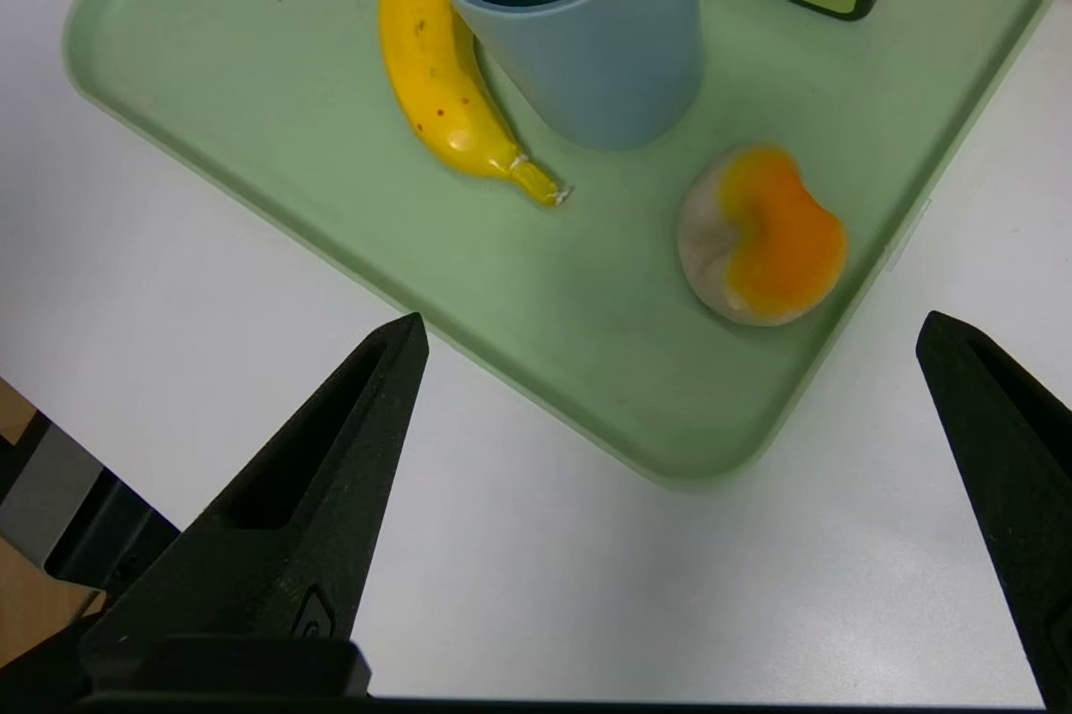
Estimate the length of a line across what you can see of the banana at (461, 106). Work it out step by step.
Actual size ≈ 3.1 cm
Edges: (416, 134), (486, 91)
Size in pixels = √((486 − 416)² + (134 − 91)²) = 82 px
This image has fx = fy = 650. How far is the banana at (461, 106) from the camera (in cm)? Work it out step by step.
Depth = focal length × actual size ÷ size in pixels = 650 × 3.1 ÷ 82 = 24.6 cm
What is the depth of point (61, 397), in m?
0.305
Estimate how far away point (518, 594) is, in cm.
25.3
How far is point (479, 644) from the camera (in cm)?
25.4
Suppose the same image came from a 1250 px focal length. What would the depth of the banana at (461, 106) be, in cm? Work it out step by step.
Depth = focal length × actual size ÷ size in pixels = 1250 × 3.1 ÷ 82 = 47.3 cm
